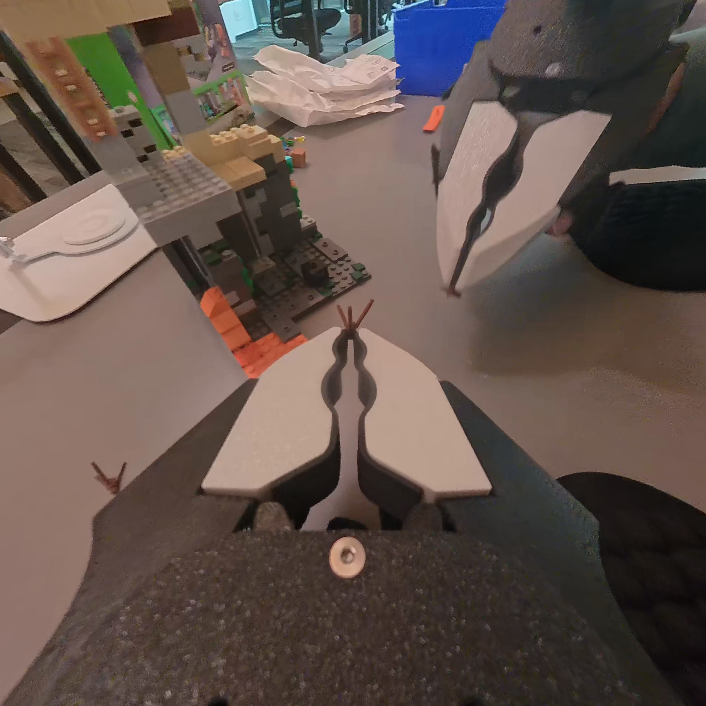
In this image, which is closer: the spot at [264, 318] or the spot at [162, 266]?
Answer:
the spot at [264, 318]
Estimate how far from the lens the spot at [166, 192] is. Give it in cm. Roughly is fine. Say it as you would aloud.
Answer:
sixteen centimetres
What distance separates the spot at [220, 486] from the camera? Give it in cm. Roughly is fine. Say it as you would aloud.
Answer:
six centimetres
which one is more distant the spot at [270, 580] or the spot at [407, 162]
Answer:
the spot at [407, 162]
